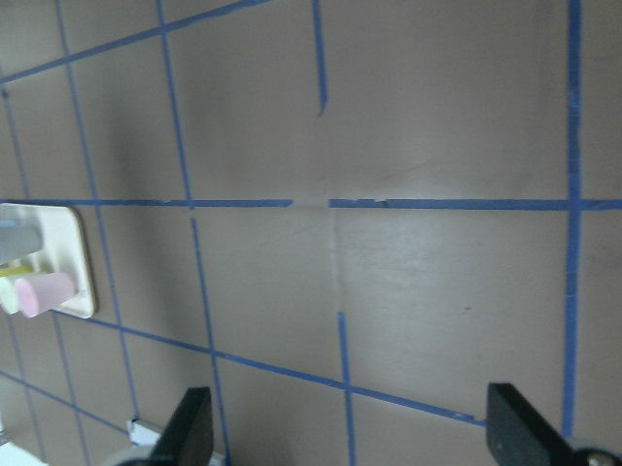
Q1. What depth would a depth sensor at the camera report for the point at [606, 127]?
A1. Maybe 371 mm.

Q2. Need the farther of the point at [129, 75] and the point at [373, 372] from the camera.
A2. My answer is the point at [129, 75].

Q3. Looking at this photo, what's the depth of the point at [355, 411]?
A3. The depth is 580 mm.

